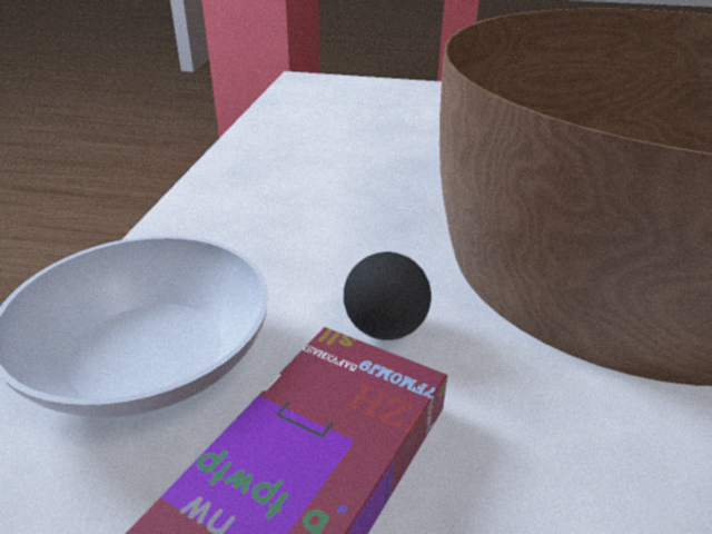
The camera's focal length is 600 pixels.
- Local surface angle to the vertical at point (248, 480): 90°
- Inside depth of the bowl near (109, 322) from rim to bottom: 2.7 cm
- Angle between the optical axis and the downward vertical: 55°
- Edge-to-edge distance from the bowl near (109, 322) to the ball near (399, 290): 3.7 cm
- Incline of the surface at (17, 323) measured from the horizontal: 62°
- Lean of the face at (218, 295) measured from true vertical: 49°
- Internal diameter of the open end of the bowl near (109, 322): 11.0 cm
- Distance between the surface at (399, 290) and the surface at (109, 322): 14.3 cm
